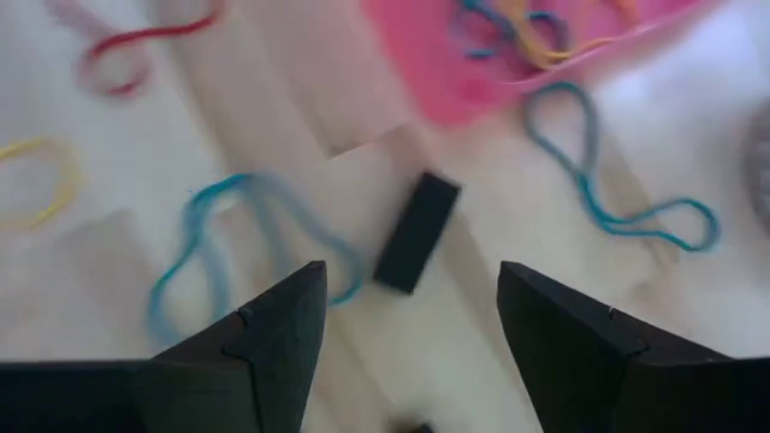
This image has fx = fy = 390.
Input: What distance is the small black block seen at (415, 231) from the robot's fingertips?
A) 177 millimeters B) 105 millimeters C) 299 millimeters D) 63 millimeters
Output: D)
